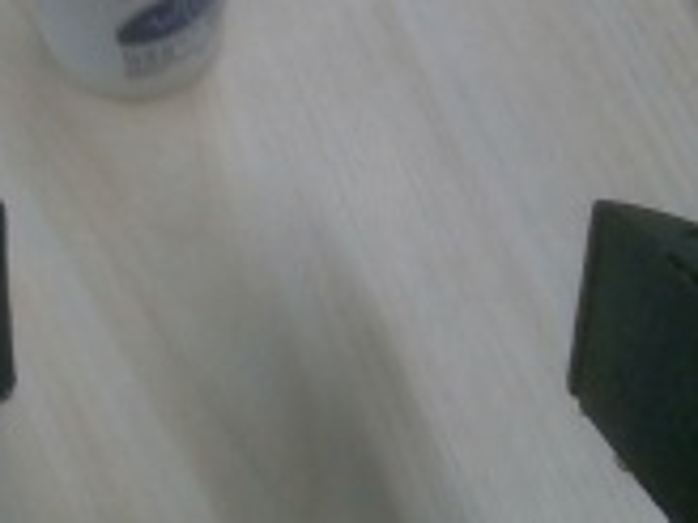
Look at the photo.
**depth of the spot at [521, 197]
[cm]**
Approximately 15.7 centimeters

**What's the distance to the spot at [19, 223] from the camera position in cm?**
Approximately 14.3 centimeters

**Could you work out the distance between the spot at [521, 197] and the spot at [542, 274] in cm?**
Approximately 1.3 centimeters

